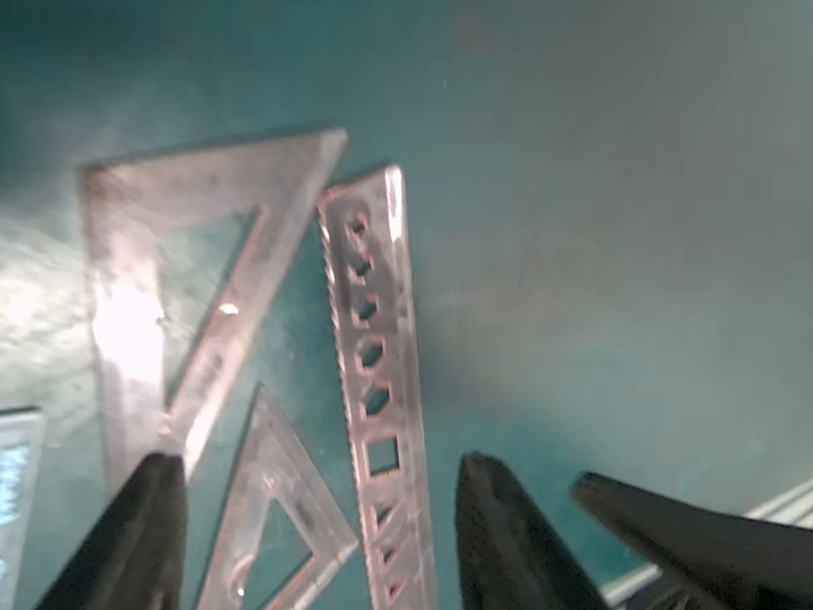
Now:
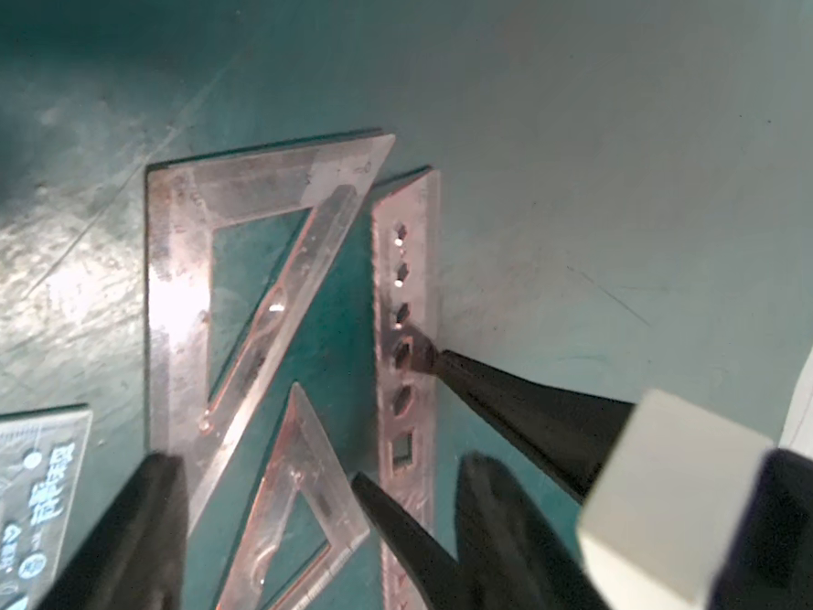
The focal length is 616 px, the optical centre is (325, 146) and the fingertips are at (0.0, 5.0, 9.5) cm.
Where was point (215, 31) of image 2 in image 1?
[144, 31]
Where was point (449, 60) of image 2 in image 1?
[400, 55]
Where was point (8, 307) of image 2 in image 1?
out of view
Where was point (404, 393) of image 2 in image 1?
[380, 396]
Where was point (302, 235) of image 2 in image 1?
[253, 234]
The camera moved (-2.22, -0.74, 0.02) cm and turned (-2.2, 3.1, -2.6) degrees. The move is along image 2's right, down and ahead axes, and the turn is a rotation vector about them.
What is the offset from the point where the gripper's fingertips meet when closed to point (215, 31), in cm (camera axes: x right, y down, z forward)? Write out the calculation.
In image 1: (144, 31)
Lens distortion: small
Corrected for the turn = (144, 31) rotated by (2.2, -3.1, 2.6) degrees = (112, -5)
Shift in x = 112 - 215 = -103 px
Pixels from centre = 112 - 325 = -213 px
Depth = (focal length * move right - pixels from centre * move ahead) / shift = (616 * (-2.22) - (-213) * 0.02) / (-103) = (-1367.52 - (-4.26)) / (-103) = -1363.26 / (-103) = 13.2 cm
Right of the camera ~ -2.4 cm
Down from the camera ~ -2.3 cm
Offset = (right, down, depth) - fingertips = (-2.4, -2.3, 13.2) - (0.0, 5.0, 9.5) = (-2.4, -7.3, 3.7) cm
Between the fingers? no
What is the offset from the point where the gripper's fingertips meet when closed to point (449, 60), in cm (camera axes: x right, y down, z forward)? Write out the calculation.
In image 1: (400, 55)
Lens distortion: small
Corrected for the turn = (400, 55) rotated by (2.2, -3.1, 2.6) degrees = (371, 34)
Shift in x = 371 - 449 = -78 px
Pixels from centre = 371 - 325 = 46 px
Depth = (focal length * move right - pixels from centre * move ahead) / shift = (616 * (-2.22) - 46 * 0.02) / (-78) = (-1367.52 - 0.92) / (-78) = -1368.44 / (-78) = 17.5 cm
Right of the camera ~ 3.5 cm
Down from the camera ~ -2.3 cm
Offset = (right, down, depth) - fingertips = (3.5, -2.3, 17.5) - (0.0, 5.0, 9.5) = (3.5, -7.3, 8.0) cm
Between the fingers? no
